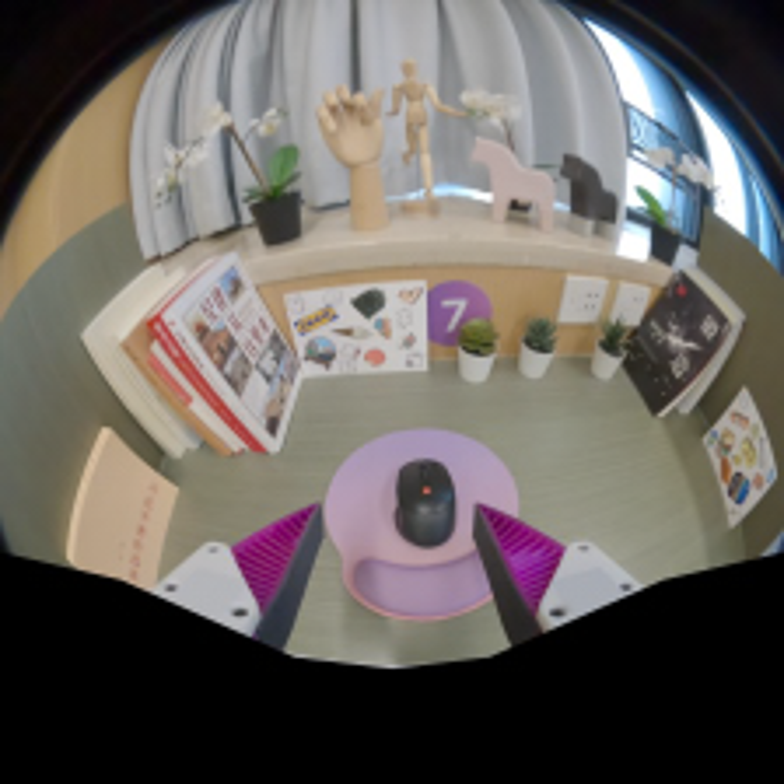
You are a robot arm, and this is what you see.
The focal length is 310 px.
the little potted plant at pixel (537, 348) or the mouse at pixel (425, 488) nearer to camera The mouse, by the look of it.
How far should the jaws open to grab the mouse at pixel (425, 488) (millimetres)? Looks like 54 mm.
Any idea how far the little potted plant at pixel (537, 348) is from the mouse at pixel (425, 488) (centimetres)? Looks like 29.0 cm.
